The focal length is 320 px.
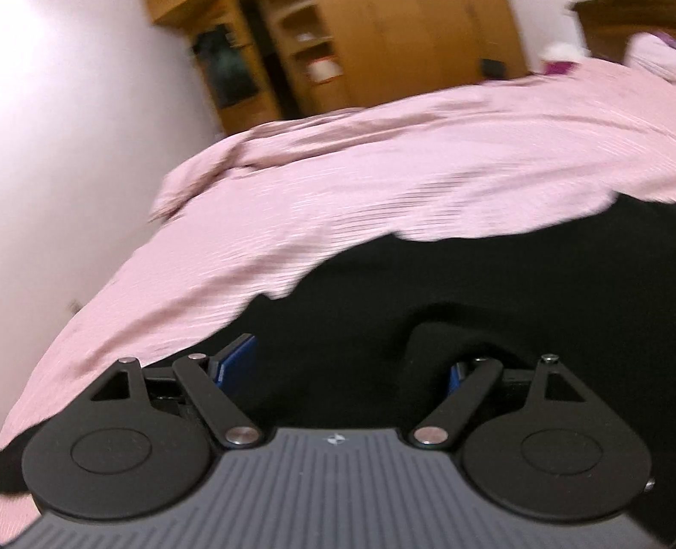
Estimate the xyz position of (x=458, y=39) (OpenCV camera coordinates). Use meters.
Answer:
(1.013, -1.959, 2.012)

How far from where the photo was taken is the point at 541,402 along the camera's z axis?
6.4 cm

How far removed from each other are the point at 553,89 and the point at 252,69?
8.610 feet

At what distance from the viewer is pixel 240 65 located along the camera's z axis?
2.420 m

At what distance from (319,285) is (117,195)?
2158 millimetres

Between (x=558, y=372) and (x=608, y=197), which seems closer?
(x=558, y=372)

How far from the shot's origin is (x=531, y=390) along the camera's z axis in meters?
0.075

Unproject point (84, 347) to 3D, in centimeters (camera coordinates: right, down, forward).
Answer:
(-36.0, 10.6, 34.2)

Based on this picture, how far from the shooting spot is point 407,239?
307mm

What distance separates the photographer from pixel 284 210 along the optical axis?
0.505 meters

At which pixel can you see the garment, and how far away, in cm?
[509, 296], 19.7 cm

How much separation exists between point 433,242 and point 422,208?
77 millimetres

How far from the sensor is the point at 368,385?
0.180 m

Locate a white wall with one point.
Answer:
(60, 125)

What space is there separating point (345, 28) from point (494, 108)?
2129mm

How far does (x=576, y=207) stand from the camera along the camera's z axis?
255 mm

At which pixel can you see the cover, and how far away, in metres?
(201, 181), 0.905 metres

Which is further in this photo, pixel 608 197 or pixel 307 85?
pixel 307 85

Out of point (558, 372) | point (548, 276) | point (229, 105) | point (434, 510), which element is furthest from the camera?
point (229, 105)

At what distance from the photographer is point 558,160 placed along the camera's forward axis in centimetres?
33.9
